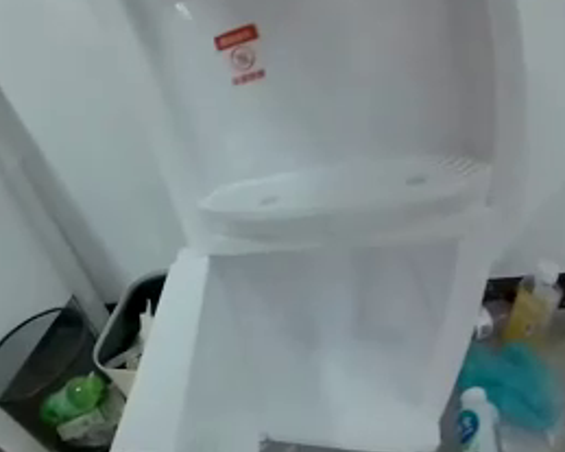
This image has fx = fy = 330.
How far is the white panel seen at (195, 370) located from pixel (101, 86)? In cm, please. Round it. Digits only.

50

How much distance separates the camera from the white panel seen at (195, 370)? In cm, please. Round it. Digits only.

22

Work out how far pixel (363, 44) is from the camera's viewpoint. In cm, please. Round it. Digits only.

26

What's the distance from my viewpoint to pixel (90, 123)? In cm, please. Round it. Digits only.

53

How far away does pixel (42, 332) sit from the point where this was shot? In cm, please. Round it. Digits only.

56

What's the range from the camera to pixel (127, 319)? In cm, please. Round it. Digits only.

56

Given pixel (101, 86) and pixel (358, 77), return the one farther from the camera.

pixel (101, 86)

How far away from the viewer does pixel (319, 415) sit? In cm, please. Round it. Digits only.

49

